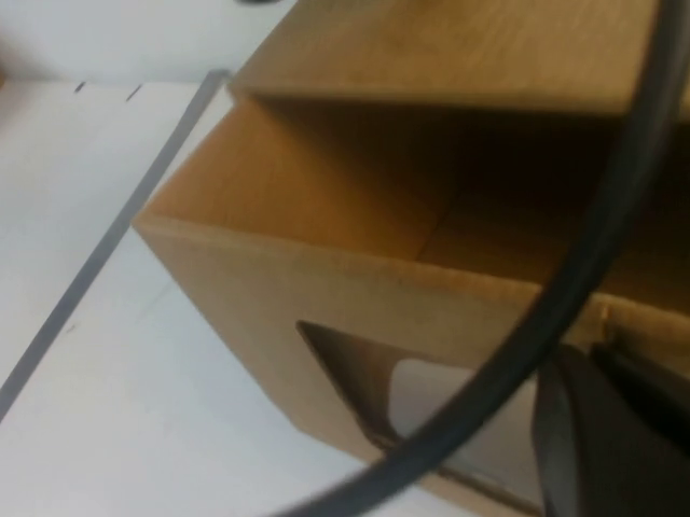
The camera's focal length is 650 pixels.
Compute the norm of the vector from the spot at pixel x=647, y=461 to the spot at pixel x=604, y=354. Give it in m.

0.042 m

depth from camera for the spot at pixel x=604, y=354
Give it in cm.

10.5 cm

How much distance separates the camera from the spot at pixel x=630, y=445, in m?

0.071 m

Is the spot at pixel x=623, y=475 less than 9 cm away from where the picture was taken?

yes

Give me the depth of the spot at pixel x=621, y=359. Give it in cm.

10.1 cm

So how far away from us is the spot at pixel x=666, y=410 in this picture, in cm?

8.8 cm

